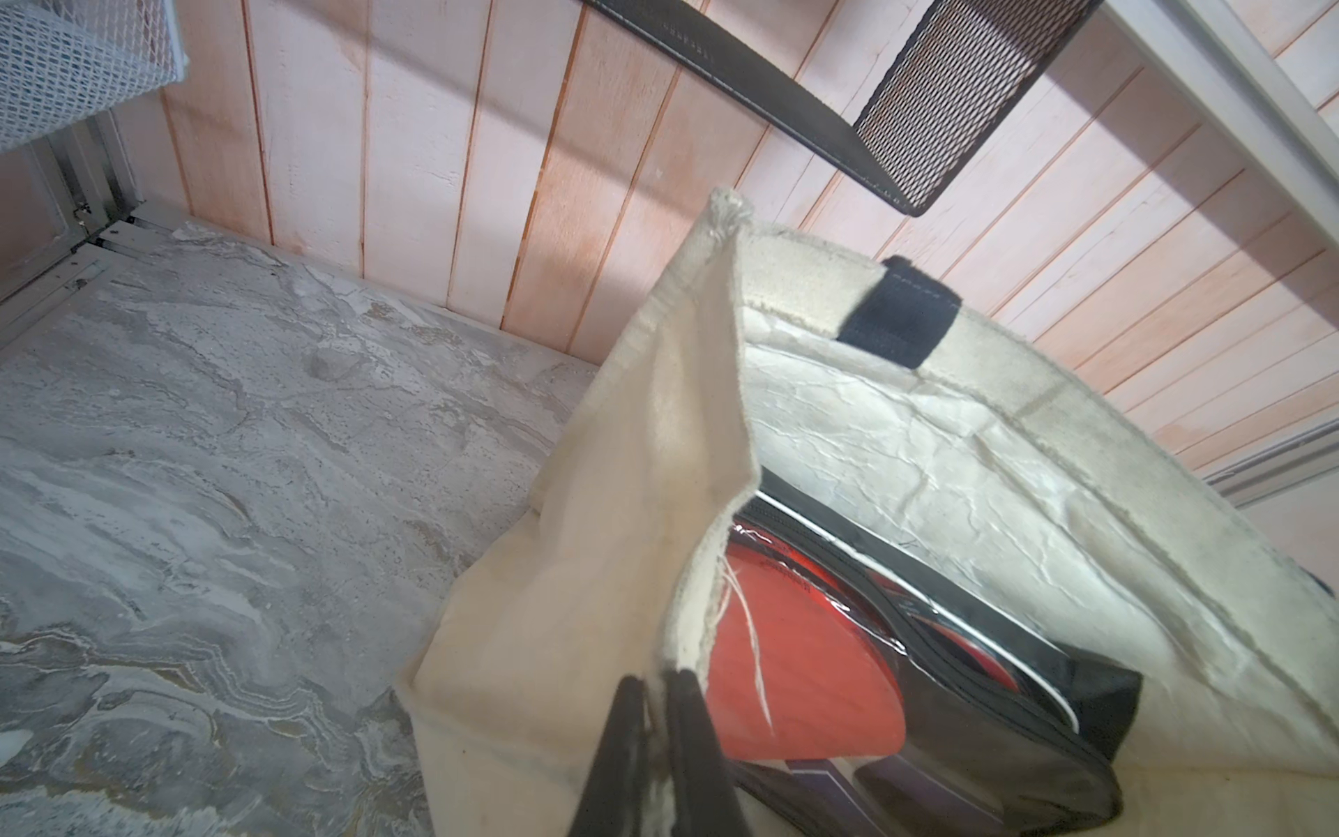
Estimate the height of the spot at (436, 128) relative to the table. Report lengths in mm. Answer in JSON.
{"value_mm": 126}

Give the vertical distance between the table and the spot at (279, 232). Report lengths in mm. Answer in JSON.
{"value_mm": 0}

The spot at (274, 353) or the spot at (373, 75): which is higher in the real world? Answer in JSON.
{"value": "spot at (373, 75)"}

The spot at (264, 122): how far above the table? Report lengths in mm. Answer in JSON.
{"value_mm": 81}

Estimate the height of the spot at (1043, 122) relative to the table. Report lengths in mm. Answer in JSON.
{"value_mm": 304}

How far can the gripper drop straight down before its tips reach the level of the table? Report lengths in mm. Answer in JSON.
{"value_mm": 200}

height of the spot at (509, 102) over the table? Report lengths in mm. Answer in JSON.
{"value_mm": 162}

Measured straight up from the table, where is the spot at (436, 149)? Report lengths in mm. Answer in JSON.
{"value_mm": 113}

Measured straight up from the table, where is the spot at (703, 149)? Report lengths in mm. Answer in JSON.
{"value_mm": 191}

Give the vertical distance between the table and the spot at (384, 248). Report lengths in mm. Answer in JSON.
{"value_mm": 24}

